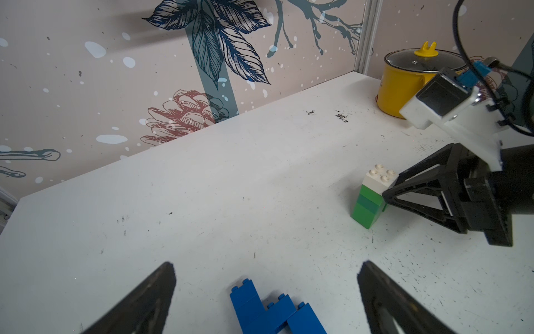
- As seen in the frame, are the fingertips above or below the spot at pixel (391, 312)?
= above
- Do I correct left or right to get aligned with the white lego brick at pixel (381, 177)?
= right
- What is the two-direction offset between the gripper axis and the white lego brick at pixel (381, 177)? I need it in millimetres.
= right by 159, down by 46
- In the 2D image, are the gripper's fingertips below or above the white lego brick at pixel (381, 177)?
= below
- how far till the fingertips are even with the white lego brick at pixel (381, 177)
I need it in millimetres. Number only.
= 159
